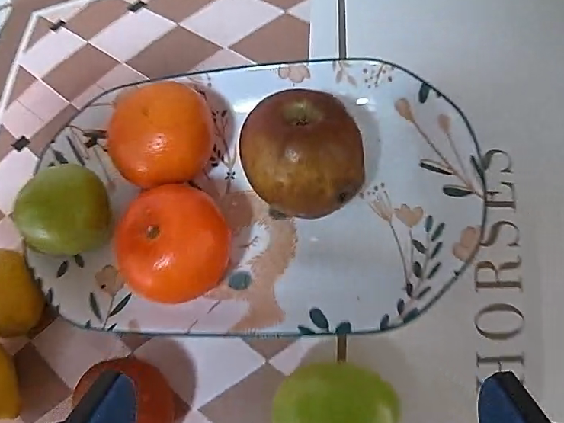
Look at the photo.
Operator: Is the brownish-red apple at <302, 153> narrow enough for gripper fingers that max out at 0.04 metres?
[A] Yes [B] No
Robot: B
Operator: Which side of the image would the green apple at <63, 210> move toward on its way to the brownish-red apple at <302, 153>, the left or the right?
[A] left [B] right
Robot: B
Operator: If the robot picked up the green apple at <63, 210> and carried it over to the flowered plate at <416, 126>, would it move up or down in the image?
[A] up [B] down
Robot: A
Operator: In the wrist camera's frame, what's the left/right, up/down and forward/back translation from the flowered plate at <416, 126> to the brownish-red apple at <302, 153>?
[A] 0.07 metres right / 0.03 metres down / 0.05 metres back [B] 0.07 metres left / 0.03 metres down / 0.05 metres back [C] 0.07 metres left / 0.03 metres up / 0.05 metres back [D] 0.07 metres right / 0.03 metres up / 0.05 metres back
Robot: B
